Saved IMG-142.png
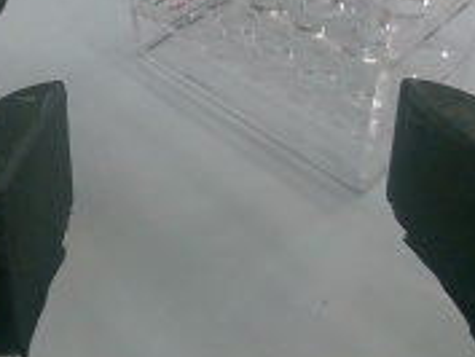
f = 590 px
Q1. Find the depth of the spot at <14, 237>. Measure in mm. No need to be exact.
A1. 74 millimetres

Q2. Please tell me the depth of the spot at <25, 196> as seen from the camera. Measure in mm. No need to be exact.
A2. 78 millimetres

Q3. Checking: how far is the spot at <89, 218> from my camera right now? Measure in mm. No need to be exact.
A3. 252 millimetres

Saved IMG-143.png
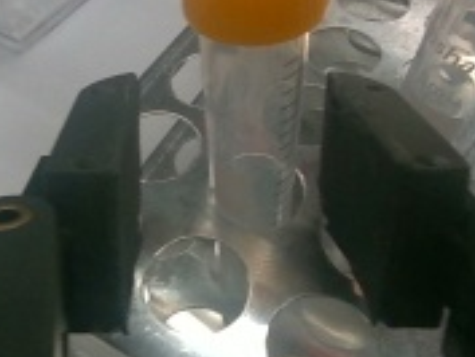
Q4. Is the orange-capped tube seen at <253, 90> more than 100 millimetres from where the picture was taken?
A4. no

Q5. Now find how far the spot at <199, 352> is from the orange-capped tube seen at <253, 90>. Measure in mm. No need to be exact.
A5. 47 millimetres

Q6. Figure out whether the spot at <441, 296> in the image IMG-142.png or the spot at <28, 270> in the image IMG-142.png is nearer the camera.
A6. the spot at <28, 270> in the image IMG-142.png

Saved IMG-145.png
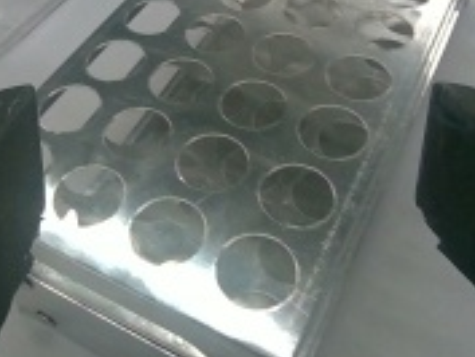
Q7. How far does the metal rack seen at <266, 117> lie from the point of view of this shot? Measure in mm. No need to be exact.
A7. 164 millimetres

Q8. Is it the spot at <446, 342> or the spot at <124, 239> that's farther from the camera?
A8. the spot at <446, 342>

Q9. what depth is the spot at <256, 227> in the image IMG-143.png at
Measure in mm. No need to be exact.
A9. 111 millimetres

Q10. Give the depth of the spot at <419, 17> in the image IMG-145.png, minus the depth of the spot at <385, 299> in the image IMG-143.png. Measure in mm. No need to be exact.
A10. 108 millimetres

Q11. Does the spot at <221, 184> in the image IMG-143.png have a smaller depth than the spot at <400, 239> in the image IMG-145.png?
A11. yes

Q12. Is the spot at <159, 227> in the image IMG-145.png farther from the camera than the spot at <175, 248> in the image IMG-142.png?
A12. no

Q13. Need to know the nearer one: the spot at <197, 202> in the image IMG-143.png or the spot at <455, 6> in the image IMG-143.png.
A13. the spot at <455, 6> in the image IMG-143.png

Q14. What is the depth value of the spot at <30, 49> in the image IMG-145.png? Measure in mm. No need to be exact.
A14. 294 millimetres

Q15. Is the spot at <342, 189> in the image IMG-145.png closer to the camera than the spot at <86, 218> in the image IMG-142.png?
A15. yes

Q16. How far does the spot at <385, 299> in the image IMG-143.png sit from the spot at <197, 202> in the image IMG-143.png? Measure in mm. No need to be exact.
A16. 46 millimetres

